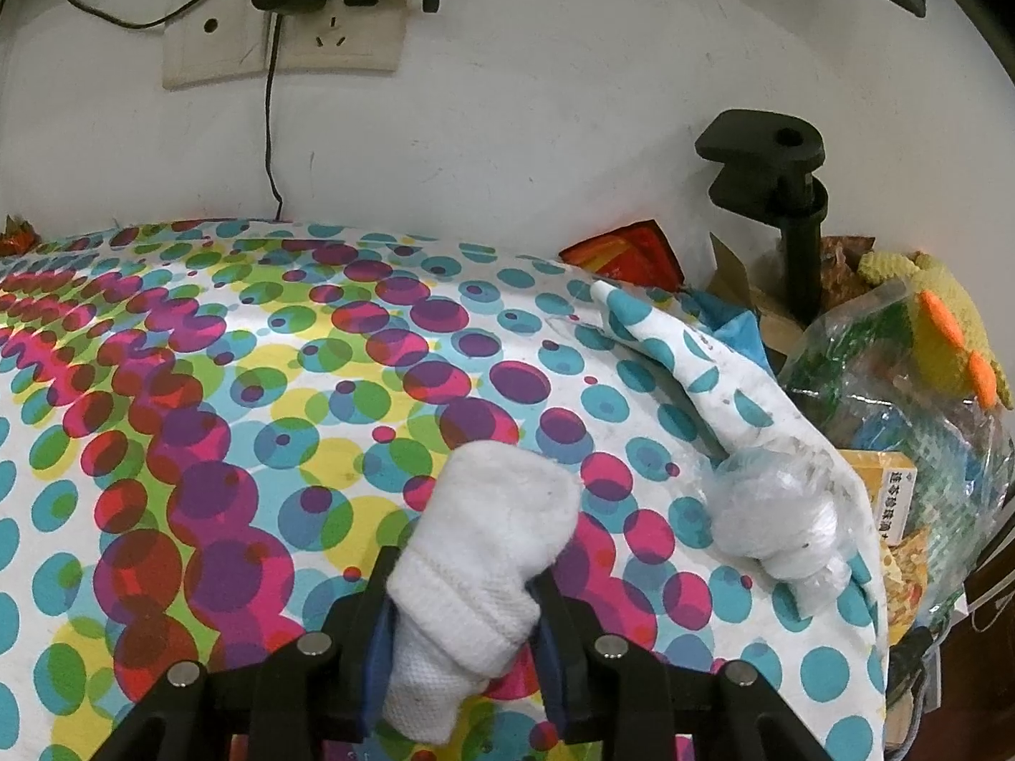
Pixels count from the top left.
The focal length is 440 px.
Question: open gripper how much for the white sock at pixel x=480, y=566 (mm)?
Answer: Around 33 mm

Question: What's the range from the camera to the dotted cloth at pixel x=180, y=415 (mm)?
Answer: Around 152 mm

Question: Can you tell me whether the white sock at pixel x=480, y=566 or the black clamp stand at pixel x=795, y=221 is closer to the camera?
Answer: The white sock

